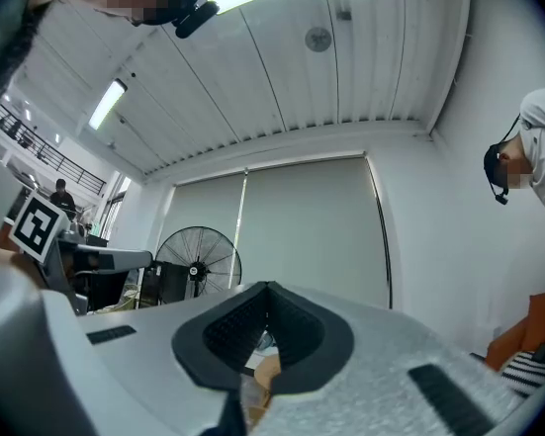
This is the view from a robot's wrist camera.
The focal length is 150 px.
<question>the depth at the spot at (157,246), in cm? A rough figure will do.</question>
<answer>Approx. 246 cm</answer>
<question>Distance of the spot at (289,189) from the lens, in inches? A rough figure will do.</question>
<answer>Approx. 78 in</answer>
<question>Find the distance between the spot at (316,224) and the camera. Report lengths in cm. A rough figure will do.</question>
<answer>Approx. 173 cm</answer>
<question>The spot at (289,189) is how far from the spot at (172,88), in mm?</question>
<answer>Approx. 2043 mm</answer>
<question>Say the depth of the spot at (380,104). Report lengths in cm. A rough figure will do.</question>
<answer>Approx. 134 cm</answer>
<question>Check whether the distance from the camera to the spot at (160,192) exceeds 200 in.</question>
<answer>No</answer>
